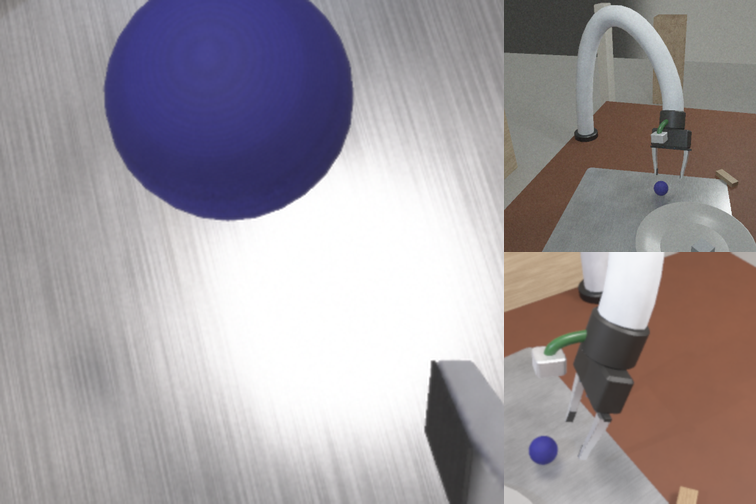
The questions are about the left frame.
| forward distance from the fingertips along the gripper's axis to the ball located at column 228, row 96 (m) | 0.010 |
